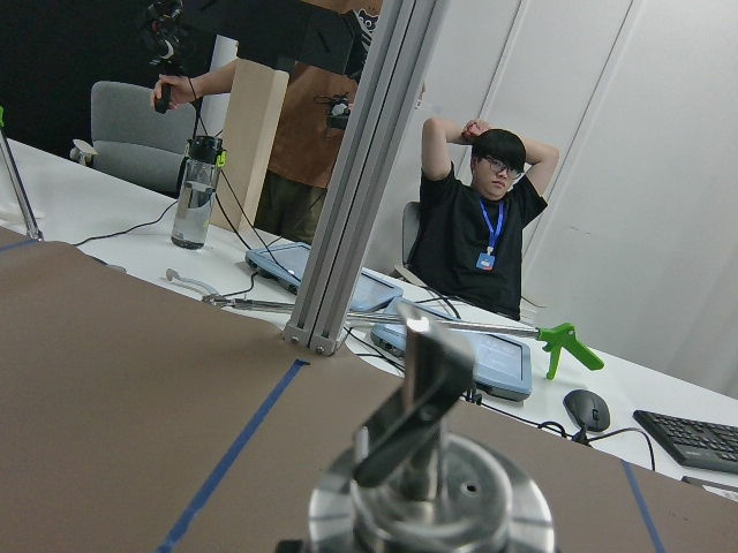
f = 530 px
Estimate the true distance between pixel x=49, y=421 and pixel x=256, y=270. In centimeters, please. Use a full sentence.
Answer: As the crow flies, pixel x=49, y=421 to pixel x=256, y=270 is 70.1 cm.
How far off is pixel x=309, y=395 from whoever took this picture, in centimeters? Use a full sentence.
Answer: In this image, the depth of pixel x=309, y=395 is roughly 56.3 cm.
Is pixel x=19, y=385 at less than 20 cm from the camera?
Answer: No.
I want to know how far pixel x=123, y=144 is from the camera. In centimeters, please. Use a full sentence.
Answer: Pixel x=123, y=144 appears at a camera distance of 232.3 cm.
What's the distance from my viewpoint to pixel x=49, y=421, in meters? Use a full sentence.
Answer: From where the picture was taken, pixel x=49, y=421 is about 0.421 m away.
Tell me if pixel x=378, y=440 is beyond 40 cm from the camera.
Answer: No.
